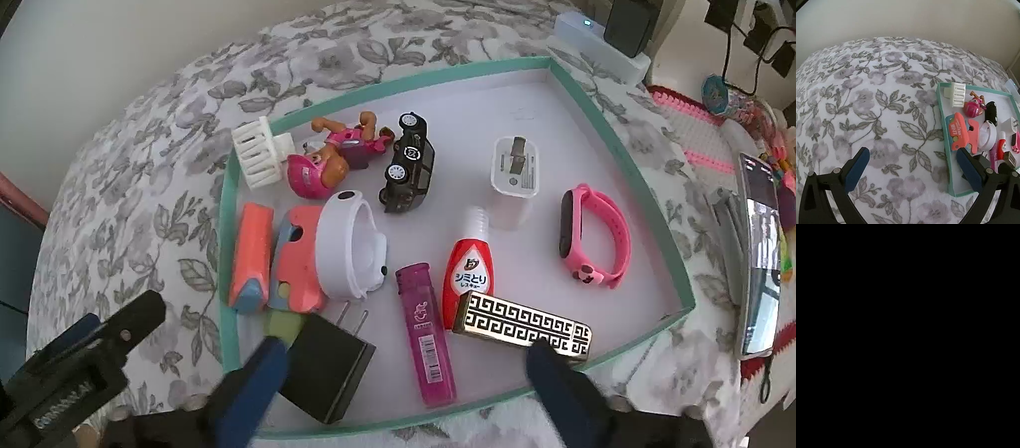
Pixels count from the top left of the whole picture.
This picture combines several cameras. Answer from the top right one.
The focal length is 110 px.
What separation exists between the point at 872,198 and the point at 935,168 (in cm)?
12.8

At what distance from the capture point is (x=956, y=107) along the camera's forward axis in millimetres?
223

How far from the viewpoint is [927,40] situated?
0.390 metres

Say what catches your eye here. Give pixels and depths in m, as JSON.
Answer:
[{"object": "floral bedspread", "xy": [861, 103], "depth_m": 0.225}]

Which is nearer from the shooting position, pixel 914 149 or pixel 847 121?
pixel 914 149

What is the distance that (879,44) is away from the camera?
368 millimetres

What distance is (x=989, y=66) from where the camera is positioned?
341 mm

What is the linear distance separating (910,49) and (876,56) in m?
0.125

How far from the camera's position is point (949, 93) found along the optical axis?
0.747 ft

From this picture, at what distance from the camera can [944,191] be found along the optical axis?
141mm

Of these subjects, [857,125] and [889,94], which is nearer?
[857,125]

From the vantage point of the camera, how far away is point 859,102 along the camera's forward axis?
0.747 feet

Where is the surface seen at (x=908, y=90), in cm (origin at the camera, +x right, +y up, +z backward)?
(0.0, 5.1, -24.6)

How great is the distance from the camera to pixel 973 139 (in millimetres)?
167

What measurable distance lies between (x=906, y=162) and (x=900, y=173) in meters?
0.022

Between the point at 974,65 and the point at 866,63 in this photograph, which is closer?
the point at 866,63

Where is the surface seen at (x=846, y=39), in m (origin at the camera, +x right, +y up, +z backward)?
(-0.361, 0.427, -0.426)

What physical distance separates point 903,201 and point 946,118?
170 millimetres
